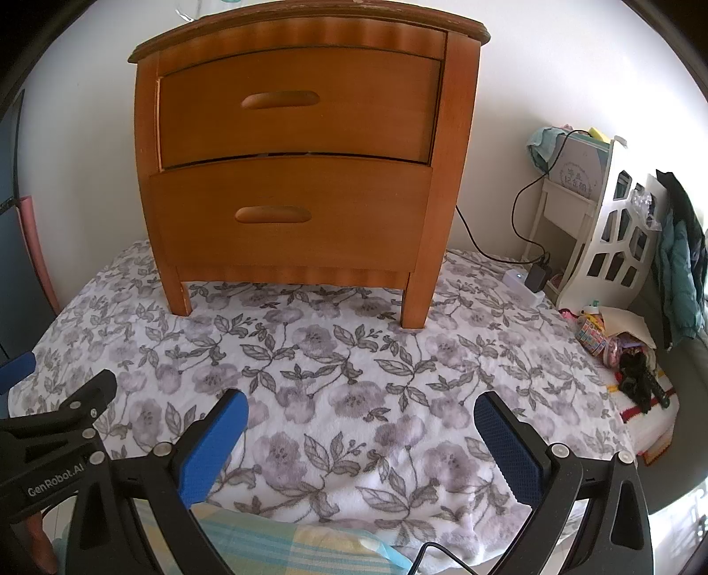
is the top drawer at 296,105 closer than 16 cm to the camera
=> No
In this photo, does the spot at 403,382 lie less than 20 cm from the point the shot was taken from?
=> No
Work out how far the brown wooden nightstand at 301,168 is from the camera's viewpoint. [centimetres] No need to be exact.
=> 28 cm
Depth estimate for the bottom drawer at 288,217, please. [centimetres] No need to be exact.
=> 32 cm
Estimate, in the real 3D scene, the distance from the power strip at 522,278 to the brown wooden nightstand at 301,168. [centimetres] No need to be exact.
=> 57 cm
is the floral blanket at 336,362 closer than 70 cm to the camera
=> Yes
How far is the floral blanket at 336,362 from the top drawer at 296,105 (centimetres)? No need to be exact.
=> 35 cm
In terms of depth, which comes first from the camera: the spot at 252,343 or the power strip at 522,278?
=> The spot at 252,343
